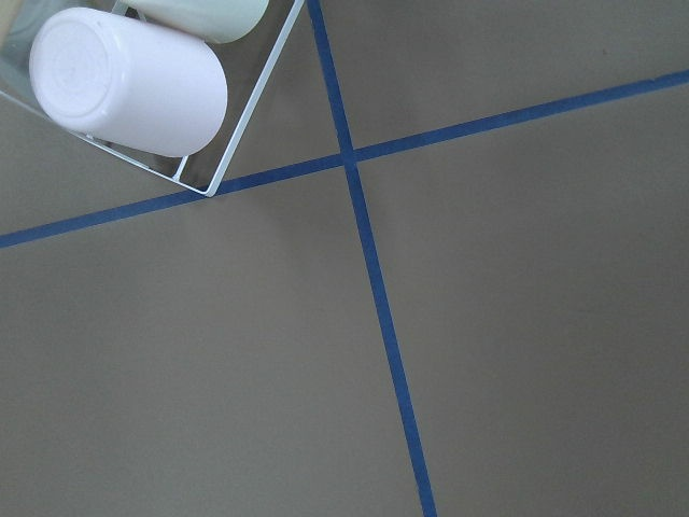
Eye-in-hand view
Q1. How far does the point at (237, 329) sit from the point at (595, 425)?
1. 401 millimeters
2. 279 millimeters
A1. 2

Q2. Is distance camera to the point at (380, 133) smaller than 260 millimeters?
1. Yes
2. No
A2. 2

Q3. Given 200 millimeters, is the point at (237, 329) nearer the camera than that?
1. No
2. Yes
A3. 1

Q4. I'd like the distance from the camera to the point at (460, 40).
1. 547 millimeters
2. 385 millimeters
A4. 2

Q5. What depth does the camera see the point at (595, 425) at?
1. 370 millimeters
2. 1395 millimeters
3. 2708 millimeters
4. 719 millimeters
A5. 1

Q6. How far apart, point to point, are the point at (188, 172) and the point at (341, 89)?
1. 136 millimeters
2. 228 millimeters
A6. 1

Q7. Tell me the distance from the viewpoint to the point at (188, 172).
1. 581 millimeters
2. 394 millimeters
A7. 2

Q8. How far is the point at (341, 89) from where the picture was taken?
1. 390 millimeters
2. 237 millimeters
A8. 1

